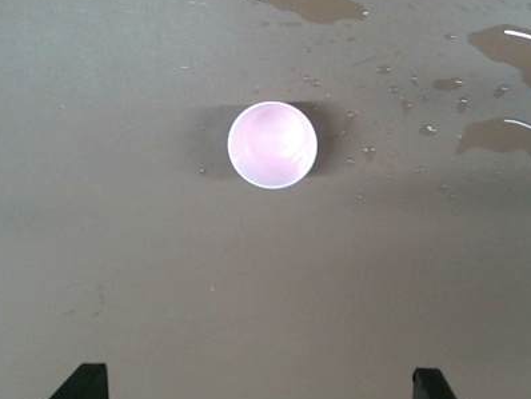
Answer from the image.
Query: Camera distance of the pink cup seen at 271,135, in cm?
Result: 48.8 centimeters
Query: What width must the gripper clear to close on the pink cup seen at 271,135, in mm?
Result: 77 millimeters
